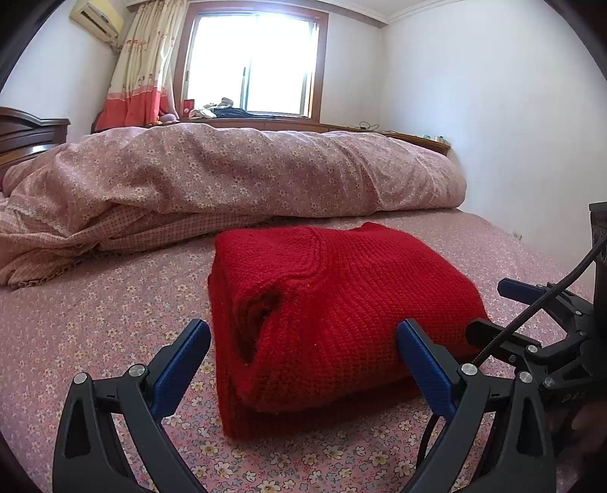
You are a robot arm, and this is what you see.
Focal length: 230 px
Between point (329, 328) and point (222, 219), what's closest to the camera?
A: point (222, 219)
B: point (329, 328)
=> B
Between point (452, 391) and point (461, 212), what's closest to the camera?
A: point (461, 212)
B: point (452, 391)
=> B
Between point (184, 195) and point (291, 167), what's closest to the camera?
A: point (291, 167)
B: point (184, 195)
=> B
